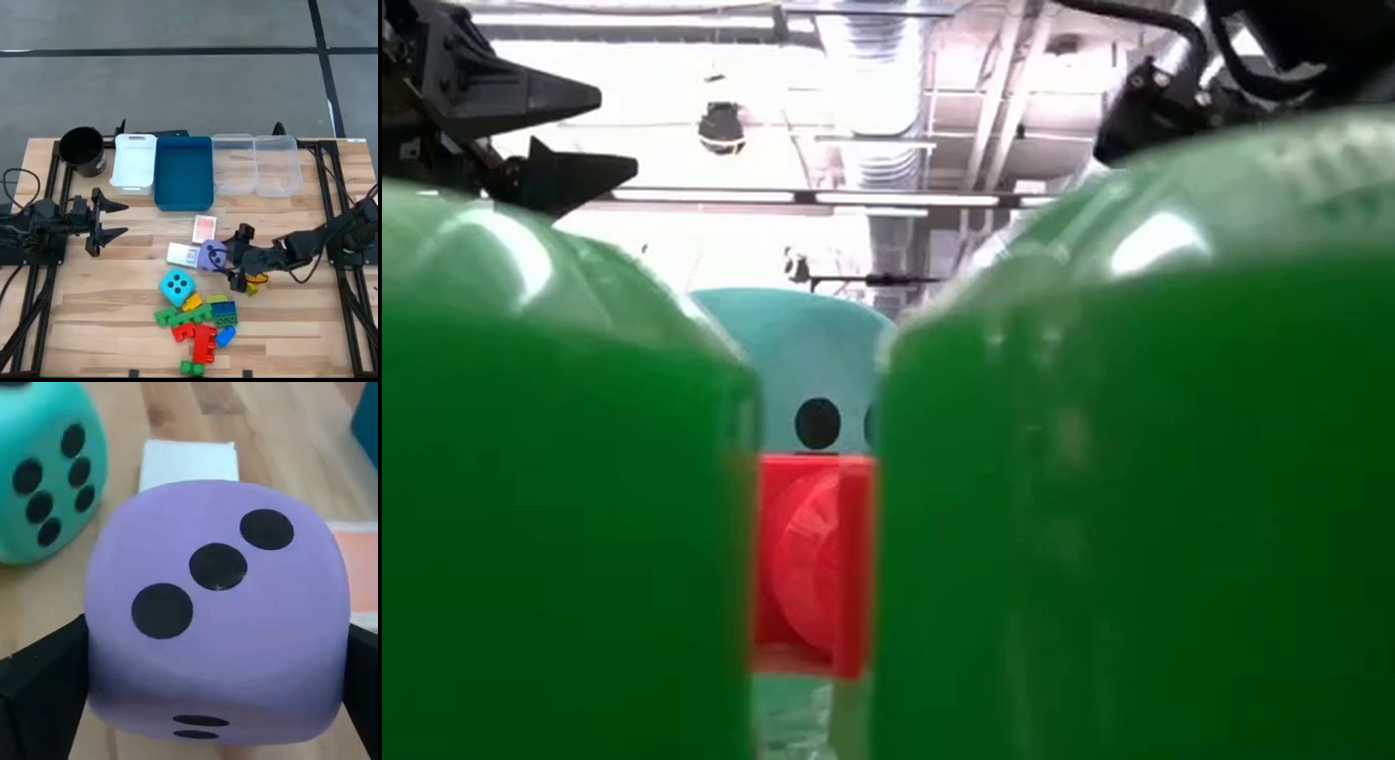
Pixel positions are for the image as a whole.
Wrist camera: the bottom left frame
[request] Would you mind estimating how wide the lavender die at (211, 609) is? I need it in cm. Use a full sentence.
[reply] Side to side, the width of the lavender die at (211, 609) is about 6.9 cm.
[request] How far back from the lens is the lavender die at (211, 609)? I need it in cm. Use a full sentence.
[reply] The z-distance from the camera to the lavender die at (211, 609) is 8.6 cm.
